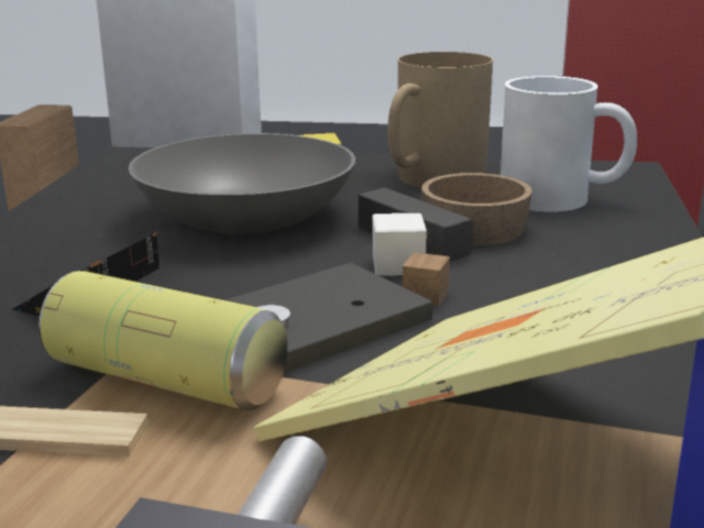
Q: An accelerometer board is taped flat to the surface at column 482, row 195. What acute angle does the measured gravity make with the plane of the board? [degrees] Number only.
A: 8
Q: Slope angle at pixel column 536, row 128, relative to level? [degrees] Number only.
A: 90
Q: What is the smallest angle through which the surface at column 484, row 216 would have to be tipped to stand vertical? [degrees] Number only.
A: 4
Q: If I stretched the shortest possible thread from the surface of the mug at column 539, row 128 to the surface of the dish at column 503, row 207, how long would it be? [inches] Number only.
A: 1
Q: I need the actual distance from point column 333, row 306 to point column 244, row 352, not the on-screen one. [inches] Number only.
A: 5
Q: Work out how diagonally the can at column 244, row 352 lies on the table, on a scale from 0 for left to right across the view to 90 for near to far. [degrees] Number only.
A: 26
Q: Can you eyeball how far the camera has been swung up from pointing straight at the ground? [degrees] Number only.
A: 68
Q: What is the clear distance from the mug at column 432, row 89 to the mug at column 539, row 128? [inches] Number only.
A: 1
